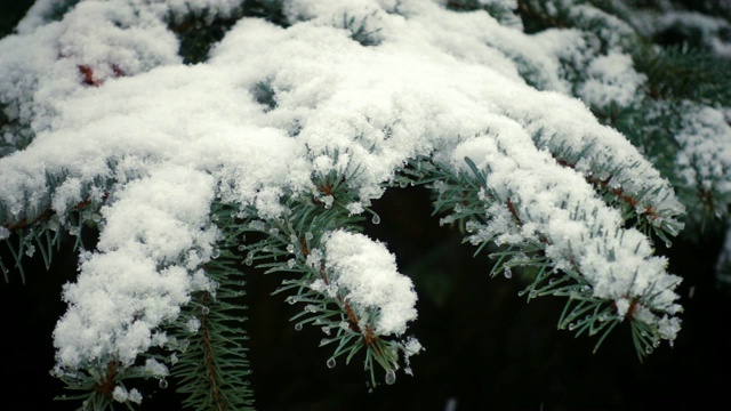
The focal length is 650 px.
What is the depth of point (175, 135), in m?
0.368
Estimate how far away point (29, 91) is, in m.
0.405
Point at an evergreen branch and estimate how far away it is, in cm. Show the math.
Pixel: (546, 265)
Edges: (423, 167), (669, 338)
Apparent size = sqrt((669 - 423)^2 + (338 - 167)^2) = 300 px
Actual size ≈ 15.0 cm
Distance from the camera = focal length * actual size / apparent size = 650 * 15.0 / 300 = 32.5 cm
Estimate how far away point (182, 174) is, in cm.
34.2
